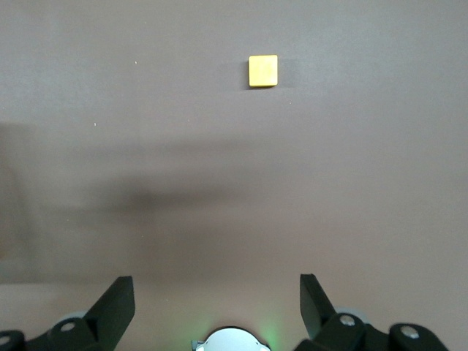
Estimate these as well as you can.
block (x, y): x=264, y=72
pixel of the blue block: blue block not found
